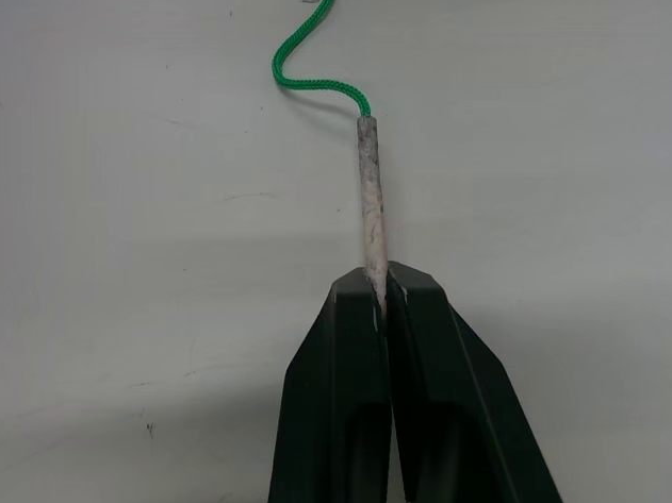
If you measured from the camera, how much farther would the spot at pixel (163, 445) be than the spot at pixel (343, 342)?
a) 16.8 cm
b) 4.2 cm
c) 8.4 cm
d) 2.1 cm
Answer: d) 2.1 cm
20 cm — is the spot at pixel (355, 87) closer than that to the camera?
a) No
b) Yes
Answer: b) Yes
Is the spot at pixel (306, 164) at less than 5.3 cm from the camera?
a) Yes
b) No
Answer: b) No
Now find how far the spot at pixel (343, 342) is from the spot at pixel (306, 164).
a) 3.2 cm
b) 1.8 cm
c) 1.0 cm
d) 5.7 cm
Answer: d) 5.7 cm
